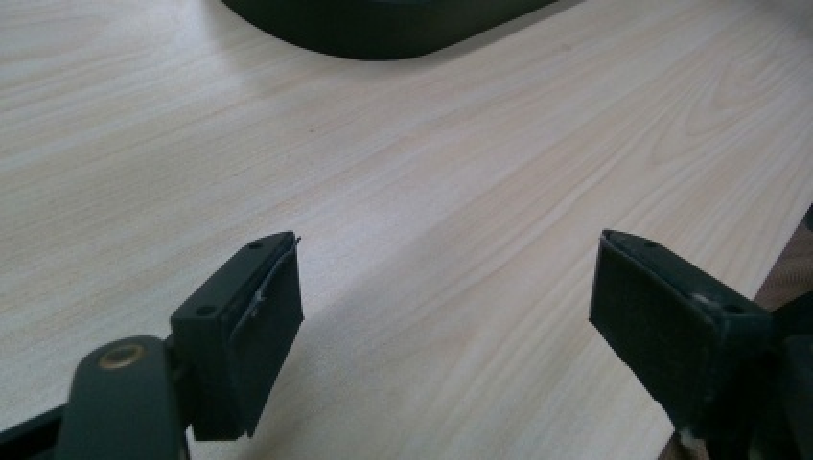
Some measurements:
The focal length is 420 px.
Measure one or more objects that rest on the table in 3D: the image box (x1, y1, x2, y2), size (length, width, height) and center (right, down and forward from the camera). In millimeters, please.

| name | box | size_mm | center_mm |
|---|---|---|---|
| black plastic object | [171, 232, 303, 441] | [48, 20, 50] | [-38, 24, 101] |
| black plastic object | [591, 232, 773, 437] | [47, 10, 76] | [52, 29, 110] |

